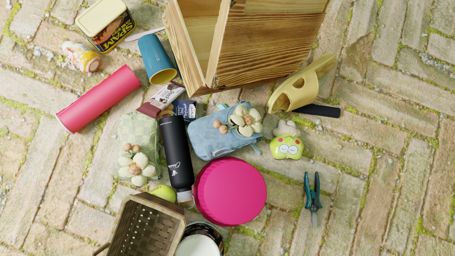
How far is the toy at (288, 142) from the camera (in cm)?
88.2
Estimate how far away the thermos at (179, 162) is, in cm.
81.4
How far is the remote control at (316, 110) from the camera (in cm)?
91.6
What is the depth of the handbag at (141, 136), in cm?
80.9
